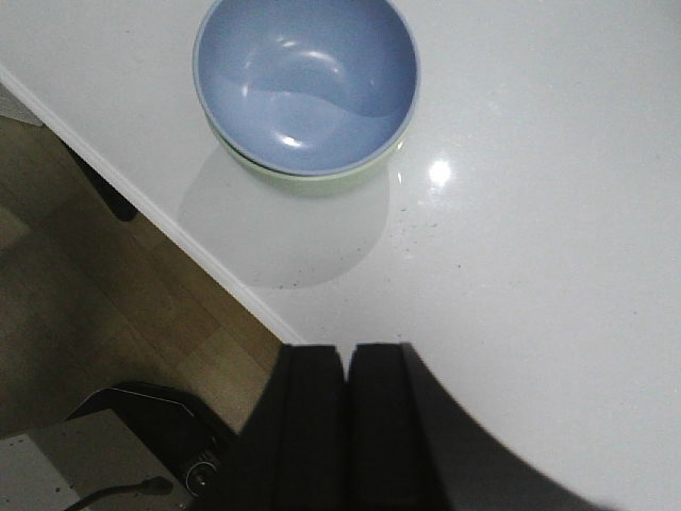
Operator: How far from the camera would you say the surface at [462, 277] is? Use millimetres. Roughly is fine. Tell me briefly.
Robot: Depth: 339 mm.
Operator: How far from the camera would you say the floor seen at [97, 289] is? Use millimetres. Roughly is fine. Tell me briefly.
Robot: Depth: 1103 mm.
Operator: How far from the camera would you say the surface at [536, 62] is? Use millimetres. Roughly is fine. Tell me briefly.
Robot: Depth: 414 mm.
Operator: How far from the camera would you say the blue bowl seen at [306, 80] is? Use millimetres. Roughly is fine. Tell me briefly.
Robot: Depth: 371 mm.
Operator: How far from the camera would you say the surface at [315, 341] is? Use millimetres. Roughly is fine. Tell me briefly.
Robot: Depth: 321 mm.
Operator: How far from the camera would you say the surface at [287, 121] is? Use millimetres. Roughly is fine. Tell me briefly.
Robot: Depth: 368 mm.
